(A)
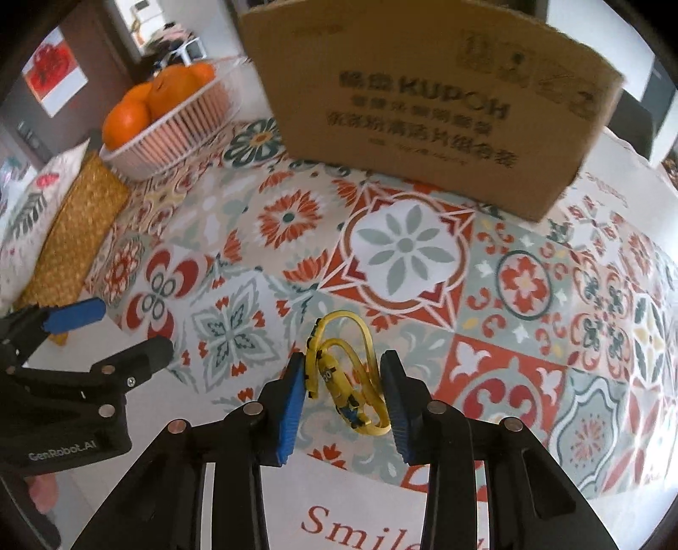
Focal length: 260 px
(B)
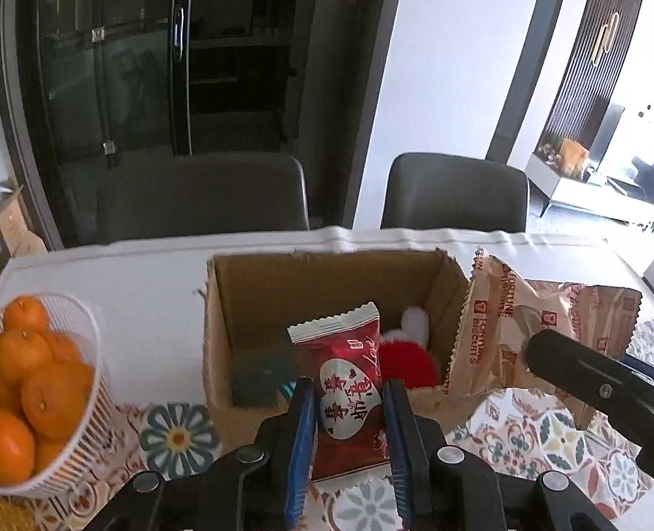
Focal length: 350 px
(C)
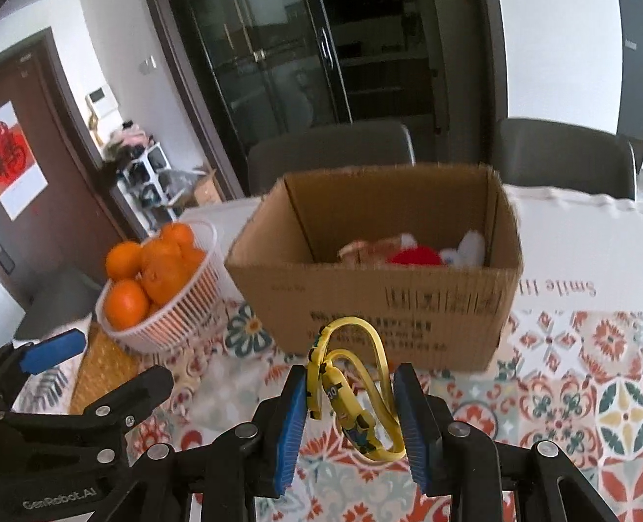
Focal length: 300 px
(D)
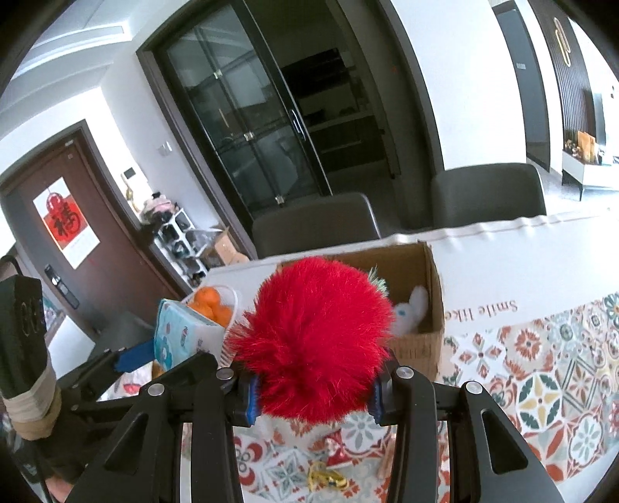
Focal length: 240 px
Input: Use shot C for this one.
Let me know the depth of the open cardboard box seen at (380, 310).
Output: I'd say 9 inches.
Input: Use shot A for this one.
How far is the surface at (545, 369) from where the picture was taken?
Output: About 5 inches from the camera.
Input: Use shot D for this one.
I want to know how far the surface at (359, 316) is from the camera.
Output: 3 inches.
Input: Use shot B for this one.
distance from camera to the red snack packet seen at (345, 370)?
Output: The red snack packet seen at (345, 370) sits about 4 inches away.
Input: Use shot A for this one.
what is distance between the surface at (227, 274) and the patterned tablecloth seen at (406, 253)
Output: roughly 5 inches
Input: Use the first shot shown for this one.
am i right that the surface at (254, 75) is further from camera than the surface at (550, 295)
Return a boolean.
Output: True
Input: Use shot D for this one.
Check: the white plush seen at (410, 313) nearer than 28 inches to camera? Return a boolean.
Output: True
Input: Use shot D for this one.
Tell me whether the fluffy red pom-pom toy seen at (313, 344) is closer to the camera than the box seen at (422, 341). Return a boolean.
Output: True
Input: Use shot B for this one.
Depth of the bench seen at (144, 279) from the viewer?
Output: I'd estimate 19 inches.
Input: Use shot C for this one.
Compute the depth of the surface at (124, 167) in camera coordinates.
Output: It's 57 inches away.
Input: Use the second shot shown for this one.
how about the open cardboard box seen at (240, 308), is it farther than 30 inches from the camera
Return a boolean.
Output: False
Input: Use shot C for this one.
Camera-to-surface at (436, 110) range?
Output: It's about 53 inches away.
